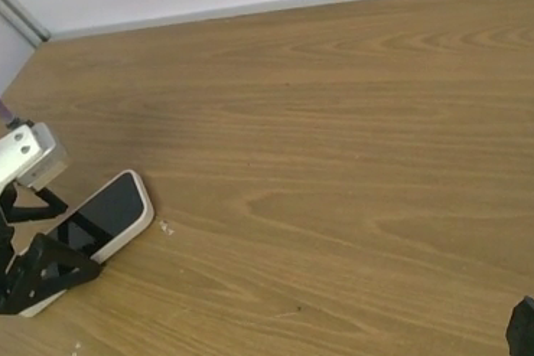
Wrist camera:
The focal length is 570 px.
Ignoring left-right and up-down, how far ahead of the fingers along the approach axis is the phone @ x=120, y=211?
35.0 cm
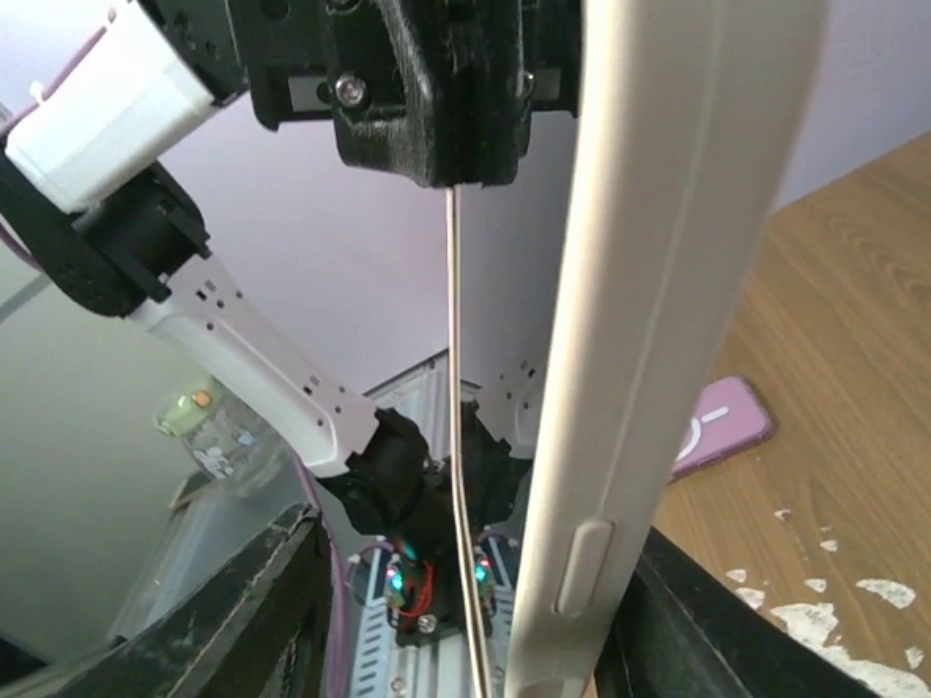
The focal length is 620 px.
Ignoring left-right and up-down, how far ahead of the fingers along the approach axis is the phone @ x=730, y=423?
32.5 cm
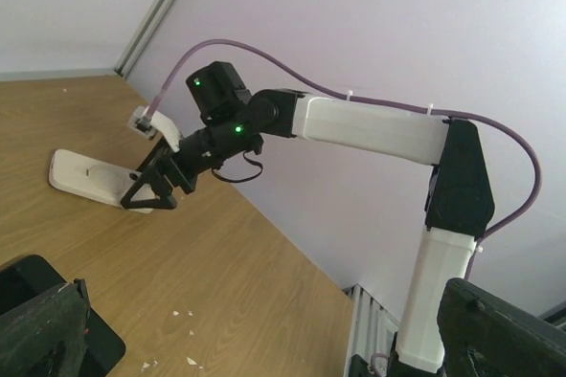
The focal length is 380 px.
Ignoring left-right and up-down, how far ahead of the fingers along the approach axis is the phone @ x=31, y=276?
22.6 cm
